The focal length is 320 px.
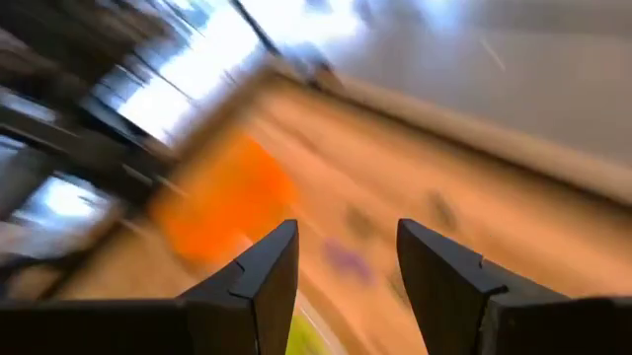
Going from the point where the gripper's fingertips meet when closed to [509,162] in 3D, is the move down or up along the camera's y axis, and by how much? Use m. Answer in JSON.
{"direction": "up", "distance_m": 0.035}

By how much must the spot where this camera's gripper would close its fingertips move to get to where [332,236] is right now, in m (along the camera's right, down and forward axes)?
(0.002, 0.054, 0.288)

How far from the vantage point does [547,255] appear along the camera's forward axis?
284mm

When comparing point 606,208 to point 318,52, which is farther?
point 318,52

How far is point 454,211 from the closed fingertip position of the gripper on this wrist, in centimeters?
26.9

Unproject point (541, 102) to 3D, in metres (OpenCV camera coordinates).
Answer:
(0.262, -0.091, 0.380)

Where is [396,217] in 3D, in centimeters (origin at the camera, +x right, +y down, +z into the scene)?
(8.6, 4.6, 37.2)

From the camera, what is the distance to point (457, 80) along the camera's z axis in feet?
1.48

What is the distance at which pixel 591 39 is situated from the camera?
39.6 centimetres

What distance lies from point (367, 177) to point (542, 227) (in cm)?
19.6

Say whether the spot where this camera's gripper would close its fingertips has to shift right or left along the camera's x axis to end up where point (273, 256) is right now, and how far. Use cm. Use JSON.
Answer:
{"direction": "left", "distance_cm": 2.2}

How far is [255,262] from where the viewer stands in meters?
0.07

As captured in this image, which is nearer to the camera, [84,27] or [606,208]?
[606,208]

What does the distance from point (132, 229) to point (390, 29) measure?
0.61m

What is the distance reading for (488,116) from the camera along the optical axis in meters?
0.39

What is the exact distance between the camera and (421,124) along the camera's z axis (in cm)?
42.1

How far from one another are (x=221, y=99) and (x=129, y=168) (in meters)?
0.23

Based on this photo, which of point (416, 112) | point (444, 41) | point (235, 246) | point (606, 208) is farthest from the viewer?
point (444, 41)

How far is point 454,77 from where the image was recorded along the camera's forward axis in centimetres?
45.8

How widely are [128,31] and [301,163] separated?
0.873ft

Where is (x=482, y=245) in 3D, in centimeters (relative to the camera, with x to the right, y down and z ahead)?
(15.7, 6.6, 31.4)

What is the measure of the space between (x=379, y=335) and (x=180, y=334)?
0.32 meters

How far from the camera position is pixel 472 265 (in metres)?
0.07

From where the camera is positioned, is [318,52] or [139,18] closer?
[139,18]

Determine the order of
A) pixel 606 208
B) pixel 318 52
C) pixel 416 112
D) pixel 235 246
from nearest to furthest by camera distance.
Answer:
pixel 606 208
pixel 416 112
pixel 235 246
pixel 318 52

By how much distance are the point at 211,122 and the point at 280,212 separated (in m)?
0.32

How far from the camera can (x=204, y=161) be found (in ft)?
1.93
